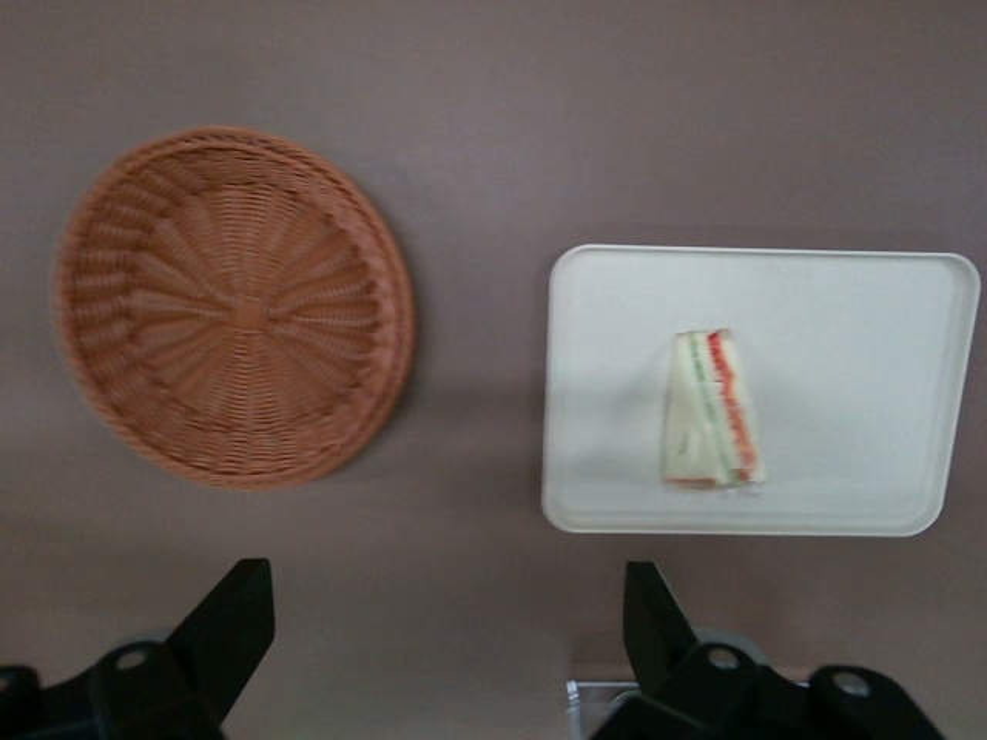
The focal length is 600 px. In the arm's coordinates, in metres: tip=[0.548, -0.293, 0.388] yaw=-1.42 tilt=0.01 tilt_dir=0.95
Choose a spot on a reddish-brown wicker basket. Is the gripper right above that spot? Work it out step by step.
Reddish-brown wicker basket: at (235, 307)
Where the gripper would land: (484, 368)
Error right in the image: about -0.218 m
Error up in the image: about 0.057 m
Image right, in the arm's axes = (cos(yaw), sin(yaw)) = (cos(-1.42), sin(-1.42)) = (0.150, -0.989)
Image up, in the arm's axes = (-sin(yaw), cos(yaw)) = (0.989, 0.150)
Move = error right * image right + error up * image up = -0.218 * (0.150, -0.989) + 0.057 * (0.989, 0.150) = (0.024, 0.224) m
New position = tip + move = (0.548, -0.293) + (0.024, 0.224) = (0.572, -0.069) m
Distance to move = sqrt(0.024^2 + 0.224^2) = 0.225 m
Lined up (within 0.02 m)? 0.225 >= 0.02, so no
